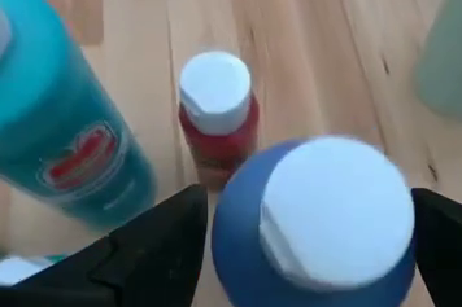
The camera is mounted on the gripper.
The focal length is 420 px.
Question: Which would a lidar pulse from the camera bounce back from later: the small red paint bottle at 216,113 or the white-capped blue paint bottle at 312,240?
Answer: the small red paint bottle

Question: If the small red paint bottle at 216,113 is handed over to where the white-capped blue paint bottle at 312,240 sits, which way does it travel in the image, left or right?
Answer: right

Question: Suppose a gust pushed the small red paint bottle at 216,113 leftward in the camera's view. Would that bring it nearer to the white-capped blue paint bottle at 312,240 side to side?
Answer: no

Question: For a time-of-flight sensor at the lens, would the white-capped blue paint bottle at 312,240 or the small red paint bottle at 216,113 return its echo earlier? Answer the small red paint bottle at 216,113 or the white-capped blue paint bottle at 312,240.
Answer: the white-capped blue paint bottle

